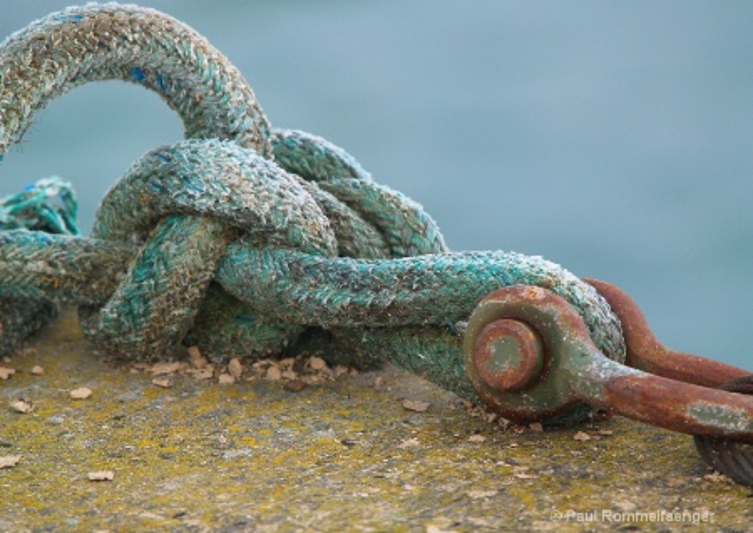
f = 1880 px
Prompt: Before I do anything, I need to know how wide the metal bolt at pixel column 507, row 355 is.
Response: The width across the metal bolt at pixel column 507, row 355 works out to 27 mm.

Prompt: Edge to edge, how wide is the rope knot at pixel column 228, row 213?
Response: The width across the rope knot at pixel column 228, row 213 works out to 99 mm.

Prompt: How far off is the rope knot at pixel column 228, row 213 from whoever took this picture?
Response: The estimated depth of the rope knot at pixel column 228, row 213 from the camera is 804 mm.

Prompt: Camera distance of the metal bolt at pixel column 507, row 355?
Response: The metal bolt at pixel column 507, row 355 is at a depth of 727 mm.

